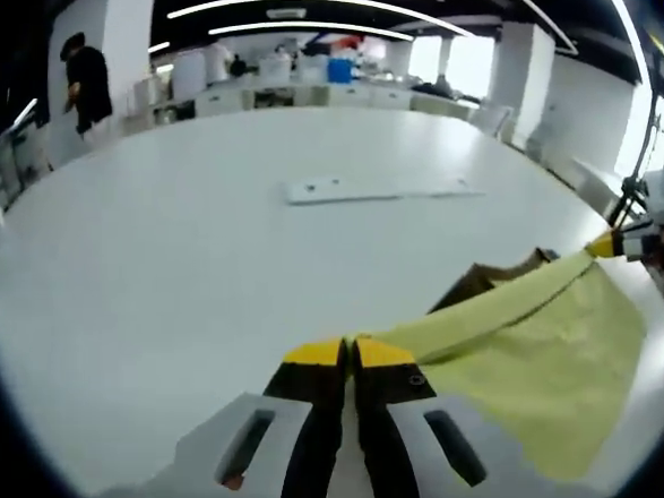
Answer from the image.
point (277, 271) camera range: 0.18 m
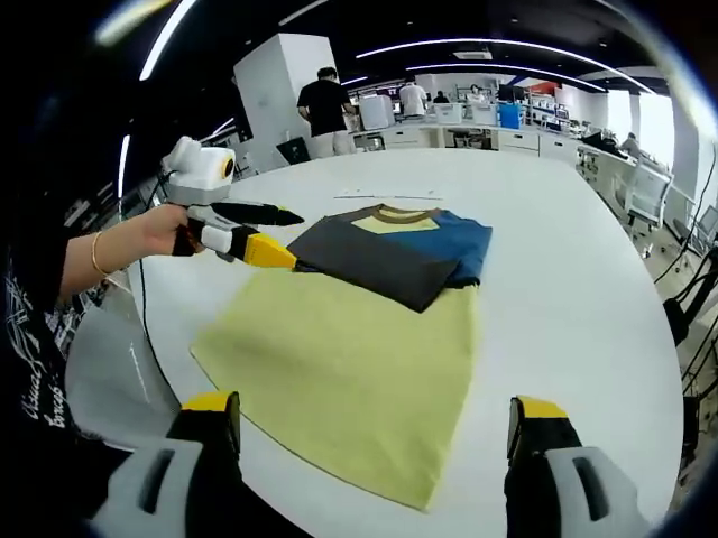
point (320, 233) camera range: 0.44 m
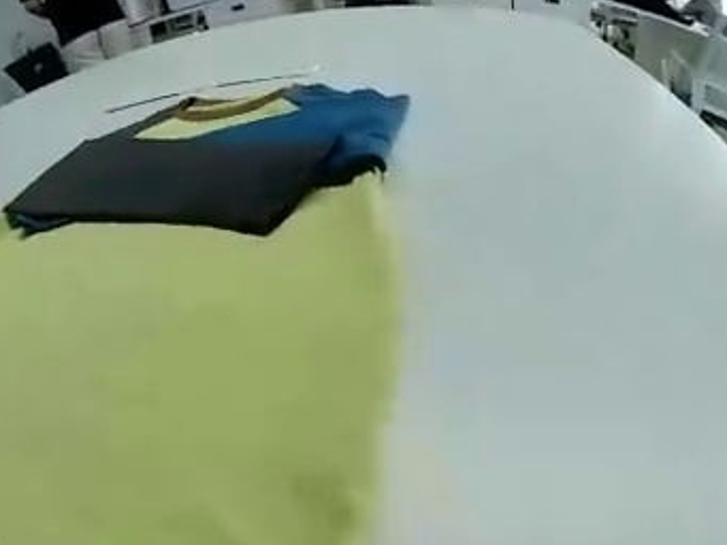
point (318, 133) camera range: 0.32 m
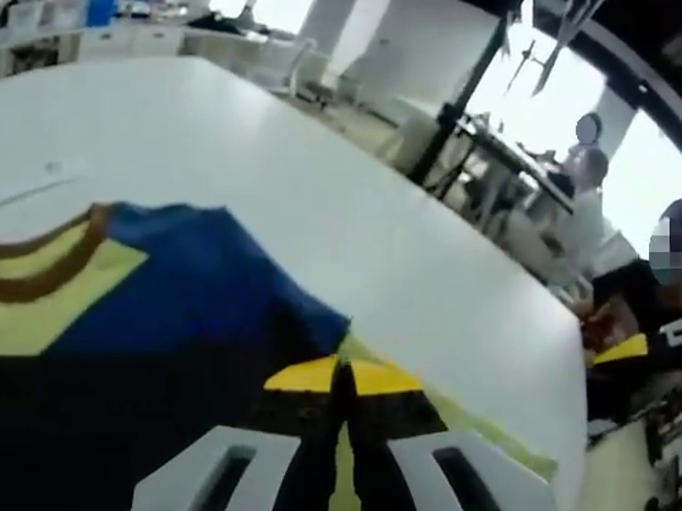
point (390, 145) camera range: 1.98 m
